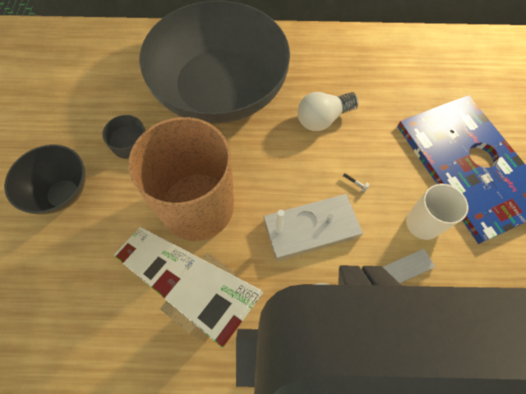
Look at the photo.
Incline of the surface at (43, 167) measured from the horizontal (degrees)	58
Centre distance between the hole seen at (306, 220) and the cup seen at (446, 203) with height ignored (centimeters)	15
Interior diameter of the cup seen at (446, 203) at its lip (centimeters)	5
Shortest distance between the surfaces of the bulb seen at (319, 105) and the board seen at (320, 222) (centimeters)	10
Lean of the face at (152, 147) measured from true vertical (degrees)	1
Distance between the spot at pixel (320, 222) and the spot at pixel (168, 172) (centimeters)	20
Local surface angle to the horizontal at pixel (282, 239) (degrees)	0
